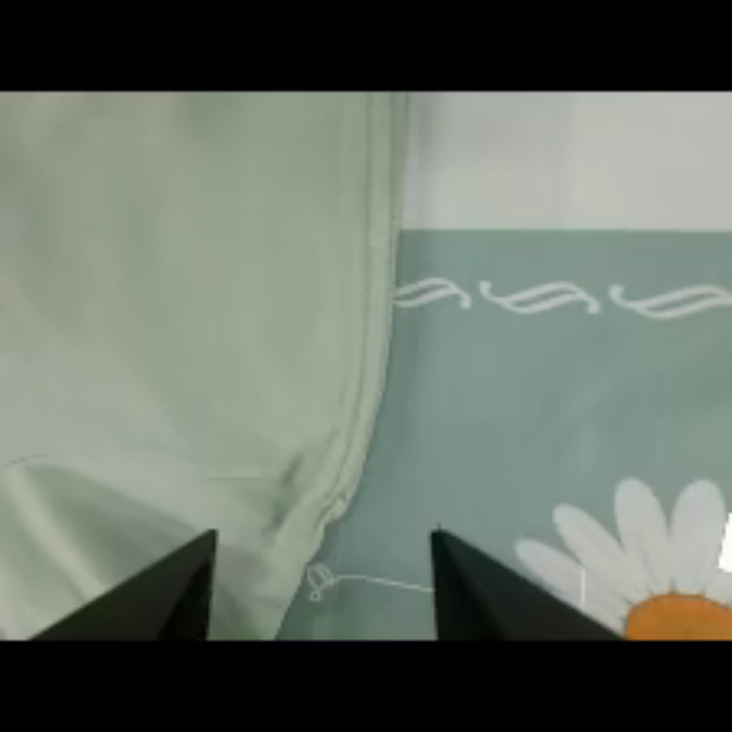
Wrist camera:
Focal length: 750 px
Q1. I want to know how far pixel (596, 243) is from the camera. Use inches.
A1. 7.6 inches

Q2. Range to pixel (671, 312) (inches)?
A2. 7.6 inches

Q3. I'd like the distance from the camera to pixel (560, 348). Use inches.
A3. 8.3 inches

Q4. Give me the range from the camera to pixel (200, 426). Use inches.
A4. 11.2 inches

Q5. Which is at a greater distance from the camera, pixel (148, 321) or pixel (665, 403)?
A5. Pixel (148, 321)

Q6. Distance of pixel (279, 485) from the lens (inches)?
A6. 11.1 inches

